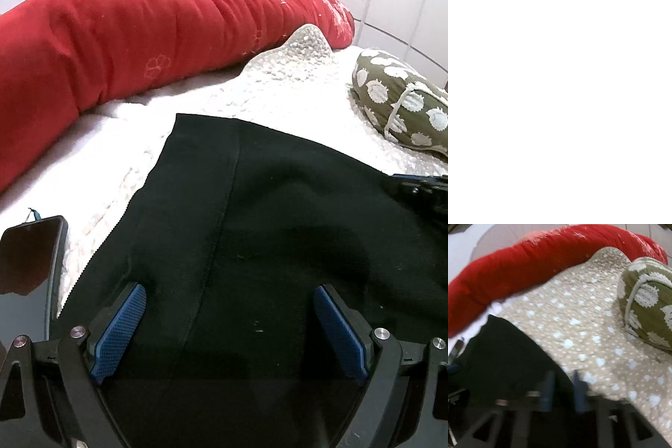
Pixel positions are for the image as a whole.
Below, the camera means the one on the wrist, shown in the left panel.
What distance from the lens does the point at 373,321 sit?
98 mm

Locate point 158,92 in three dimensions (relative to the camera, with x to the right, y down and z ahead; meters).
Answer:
(-0.087, -0.175, 0.259)

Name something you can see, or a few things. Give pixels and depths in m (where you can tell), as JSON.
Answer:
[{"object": "cream dotted bedspread", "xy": [270, 77], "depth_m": 0.295}, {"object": "black phone", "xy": [24, 266]}, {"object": "long red bolster", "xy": [84, 77], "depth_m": 0.156}]

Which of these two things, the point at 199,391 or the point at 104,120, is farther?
the point at 104,120

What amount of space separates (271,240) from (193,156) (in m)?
0.081

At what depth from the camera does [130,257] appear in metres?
0.112

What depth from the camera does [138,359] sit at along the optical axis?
0.087 m

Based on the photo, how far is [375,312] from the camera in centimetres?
10.0

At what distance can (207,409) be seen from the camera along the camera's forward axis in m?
0.075

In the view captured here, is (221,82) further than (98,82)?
Yes

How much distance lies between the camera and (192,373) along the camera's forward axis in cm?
8.6

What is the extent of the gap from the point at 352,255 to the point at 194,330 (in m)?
0.094

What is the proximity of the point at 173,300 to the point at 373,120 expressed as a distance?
0.348 metres

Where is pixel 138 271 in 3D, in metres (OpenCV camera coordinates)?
(-0.044, 0.024, 0.109)

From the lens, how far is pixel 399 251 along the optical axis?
0.115 metres

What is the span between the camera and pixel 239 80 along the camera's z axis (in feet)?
0.876

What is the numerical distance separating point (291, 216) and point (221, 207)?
0.134 ft

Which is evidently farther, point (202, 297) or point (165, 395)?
point (202, 297)
